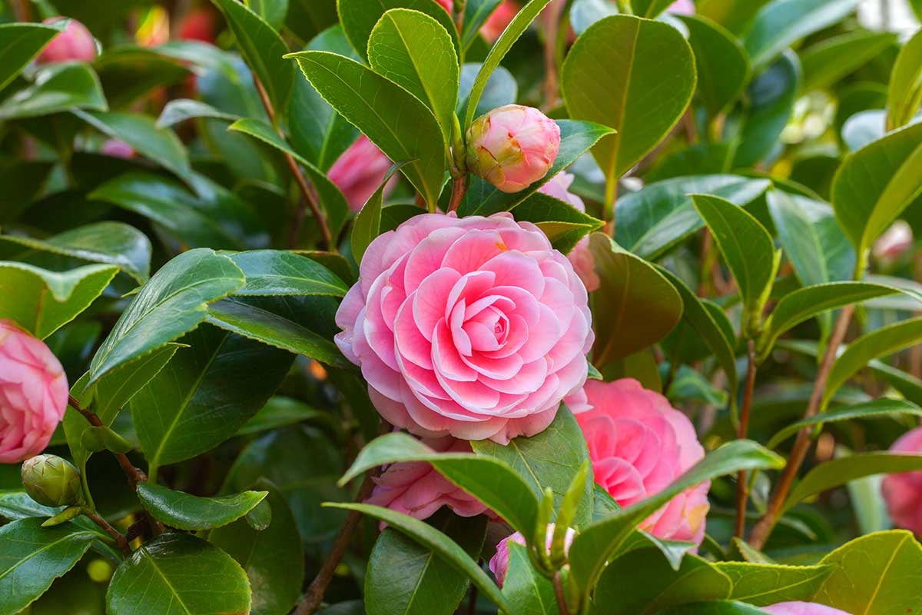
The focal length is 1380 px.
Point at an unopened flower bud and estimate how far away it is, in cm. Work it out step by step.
Position in the image: (512, 147)
Edge pixels: (467, 158), (559, 133)
Size in pixels = √((559 − 467)² + (158 − 133)²) = 95 px
Physical size ≈ 3.3 cm
Distance = focal length × physical size / size in pixels = 1380 × 3.3 / 95 = 47.9 cm
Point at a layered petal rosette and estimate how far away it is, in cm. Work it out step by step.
Position in the image: (467, 327)
Edge pixels: (344, 299), (584, 354)
Size in pixels = √((584 − 344)² + (354 − 299)²) = 246 px
Physical size ≈ 8.5 cm
Distance = focal length × physical size / size in pixels = 1380 × 8.5 / 246 = 47.7 cm
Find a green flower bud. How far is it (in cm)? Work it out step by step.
Position in the image: (51, 480)
Edge pixels: (22, 465), (82, 497)
Size in pixels = √((82 − 22)² + (497 − 465)²) = 68 px
Physical size ≈ 2.3 cm
Distance = focal length × physical size / size in pixels = 1380 × 2.3 / 68 = 46.7 cm
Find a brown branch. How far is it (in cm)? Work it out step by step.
Position in the image: (802, 434)
Edge pixels: (757, 546), (850, 305)
Size in pixels = √((850 − 757)² + (546 − 305)²) = 258 px
Physical size ≈ 11.7 cm
Distance = focal length × physical size / size in pixels = 1380 × 11.7 / 258 = 62.6 cm
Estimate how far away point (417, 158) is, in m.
0.498
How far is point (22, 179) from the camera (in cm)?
71.6
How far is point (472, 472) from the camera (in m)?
0.415
